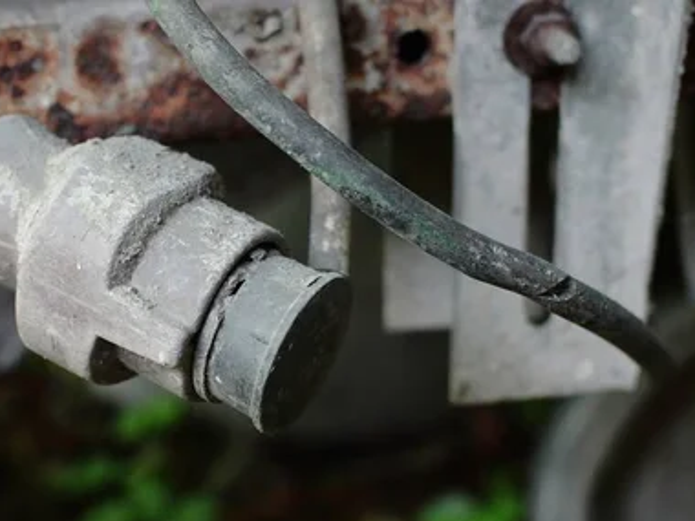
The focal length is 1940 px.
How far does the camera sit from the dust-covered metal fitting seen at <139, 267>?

It's roughly 45.6 cm from the lens.

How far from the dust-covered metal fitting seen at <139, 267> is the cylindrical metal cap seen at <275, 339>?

They're about 3.6 cm apart.

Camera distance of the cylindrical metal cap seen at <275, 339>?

Close to 45.3 cm.

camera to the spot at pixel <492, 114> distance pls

Estimated at 50.8 cm.

